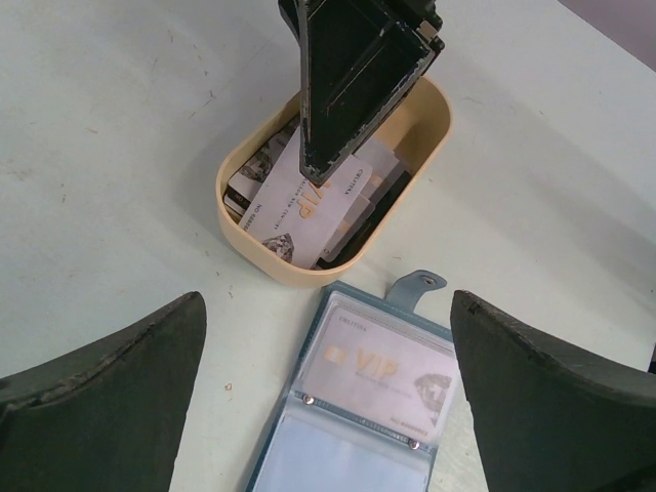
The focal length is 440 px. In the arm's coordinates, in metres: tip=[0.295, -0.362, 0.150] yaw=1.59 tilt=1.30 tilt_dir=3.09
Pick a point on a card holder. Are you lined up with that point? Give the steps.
Card holder: at (358, 424)
Spot straight below the gripper: (278, 362)
Error right in the image ≈ 0.047 m
Error up in the image ≈ -0.036 m
Image right, in the arm's axes = (cos(yaw), sin(yaw)) = (cos(1.59), sin(1.59)) = (-0.019, 1.000)
Image up, in the arm's axes = (-sin(yaw), cos(yaw)) = (-1.000, -0.019)
Move = error right × image right + error up × image up = 0.047 × (-0.019, 1.000) + (-0.036) × (-1.000, -0.019) = (0.035, 0.048) m
Target = tip + move = (0.295, -0.362) + (0.035, 0.048) = (0.330, -0.314) m
Length of the move = √(0.035² + 0.048²) = 0.059 m
Lined up (within 0.02 m)? 0.059 ≥ 0.02, so no
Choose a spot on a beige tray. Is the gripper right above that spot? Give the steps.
Beige tray: at (412, 132)
Spot straight below the gripper: (278, 362)
Error right in the image ≈ 0.097 m
Error up in the image ≈ 0.180 m
Image right, in the arm's axes = (cos(yaw), sin(yaw)) = (cos(1.59), sin(1.59)) = (-0.019, 1.000)
Image up, in the arm's axes = (-sin(yaw), cos(yaw)) = (-1.000, -0.019)
Move = error right × image right + error up × image up = 0.097 × (-0.019, 1.000) + 0.180 × (-1.000, -0.019) = (-0.182, 0.094) m
Target = tip + move = (0.295, -0.362) + (-0.182, 0.094) = (0.113, -0.268) m
Length of the move = √((-0.182)² + 0.094²) = 0.205 m
Lined up (within 0.02 m)? 0.205 ≥ 0.02, so no
